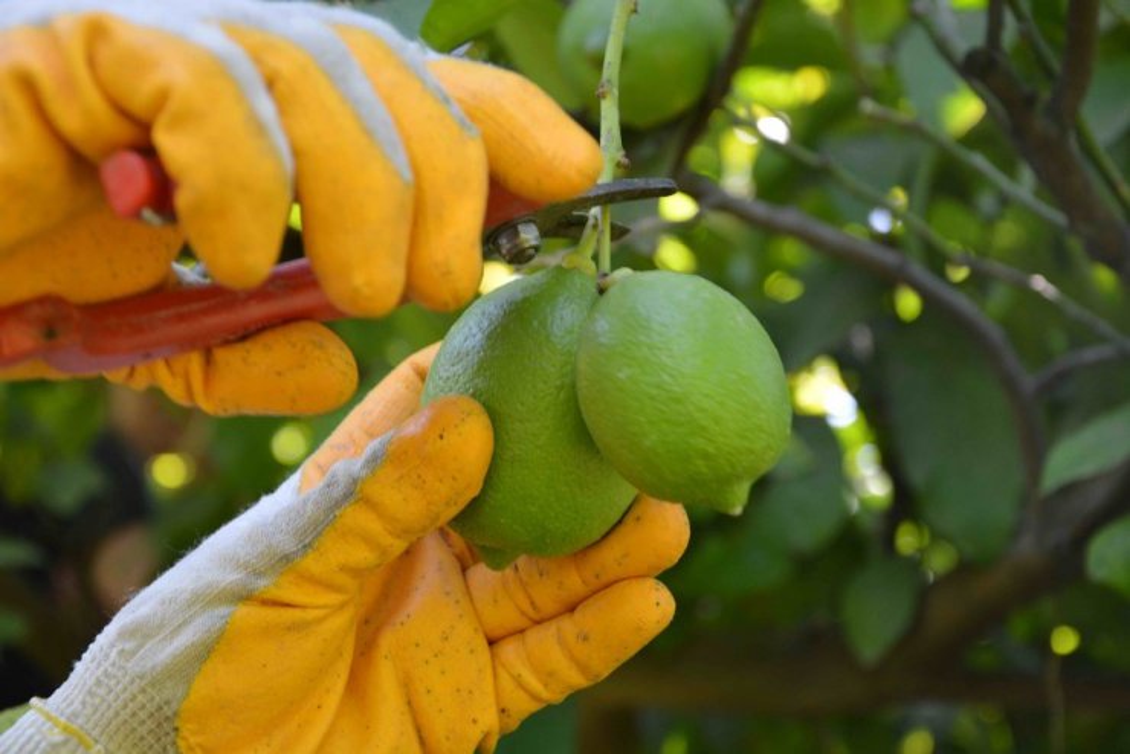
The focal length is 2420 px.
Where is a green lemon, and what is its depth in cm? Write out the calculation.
Location: (530, 420)
Edges: (515, 283), (545, 554)
Size in pixels = sqrt((545 - 515)^2 + (554 - 283)^2) = 273 px
True size: about 7.6 cm
Distance = focal length * true size / size in pixels = 2420 * 7.6 / 273 = 67.4 cm
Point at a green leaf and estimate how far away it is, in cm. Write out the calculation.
Location: (953, 435)
Edges: (920, 319), (990, 554)
Size in pixels = sqrt((990 - 920)^2 + (554 - 319)^2) = 245 px
True size: about 10.3 cm
Distance = focal length * true size / size in pixels = 2420 * 10.3 / 245 = 101.7 cm
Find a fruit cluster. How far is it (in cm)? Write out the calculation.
Location: (610, 405)
Edges: (426, 402), (781, 368)
Size in pixels = sqrt((781 - 426)^2 + (402 - 368)^2) = 357 px
True size: about 9.7 cm
Distance = focal length * true size / size in pixels = 2420 * 9.7 / 357 = 65.8 cm
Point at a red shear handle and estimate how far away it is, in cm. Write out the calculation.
Location: (156, 190)
Edges: (104, 183), (535, 208)
Size in pixels = sqrt((535 - 104)^2 + (208 - 183)^2) = 432 px
True size: about 10.1 cm
Distance = focal length * true size / size in pixels = 2420 * 10.1 / 432 = 56.6 cm
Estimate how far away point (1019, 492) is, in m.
1.004
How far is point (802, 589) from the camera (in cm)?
111.0
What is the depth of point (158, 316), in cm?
65.2
